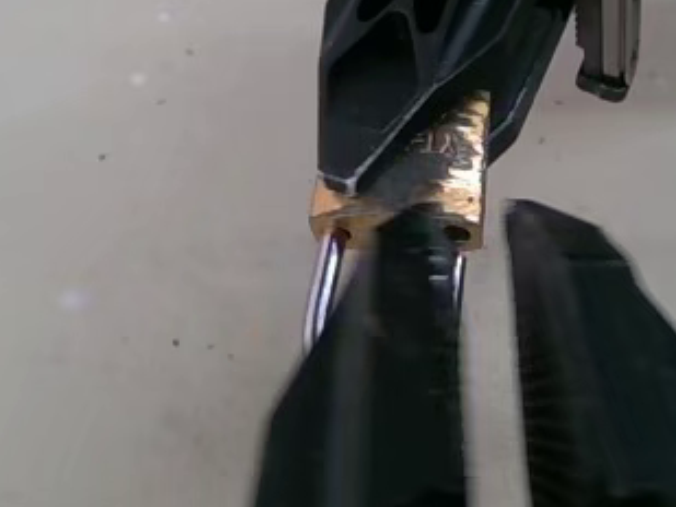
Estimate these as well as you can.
Input: What's the as-the-crow-flies distance from the brass padlock near [394, 202] to point [79, 81]? Give it in metres. A rough figure will do. Reply in plain English.
Output: They're about 0.22 m apart.
Input: what is the distance from camera to point [12, 433] minus the distance to the brass padlock near [394, 202]
Give it in metres. A rough figure will do. Reply in plain English.
Output: Around 0.11 m deeper.
Input: What's the camera's distance to point [158, 180]? Give it in metres. A rough figure will do. Reply in plain English.
Output: Approximately 0.27 m.
Input: Distance, point [79, 464] to point [545, 241]? Give it in metres. A rough figure will do. Reply in plain English.
Output: Best guess: 0.16 m.
Input: What's the distance to point [523, 283] from the camera position? Give it in metres. A rough figure will do. Reply in plain English.
Output: Approximately 0.08 m.
Input: What's the camera's distance to point [182, 239]? Give it in metres. A rough figure will do. Reply in plain English.
Output: Approximately 0.26 m.
